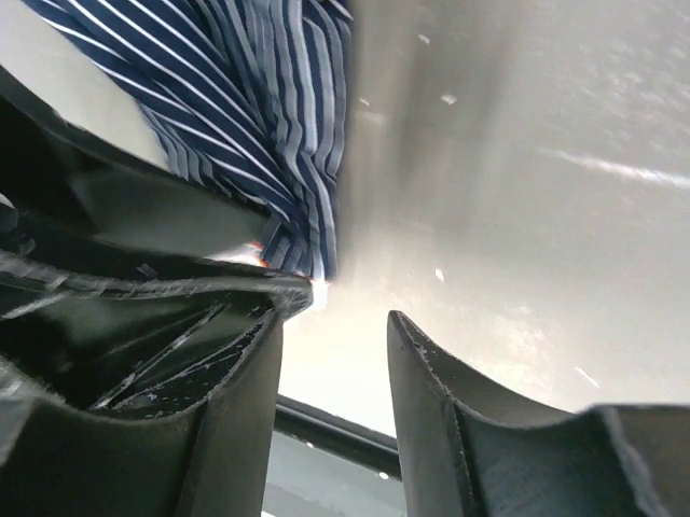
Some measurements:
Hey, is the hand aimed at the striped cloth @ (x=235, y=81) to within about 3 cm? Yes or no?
No.

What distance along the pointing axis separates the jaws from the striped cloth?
6.6 cm.

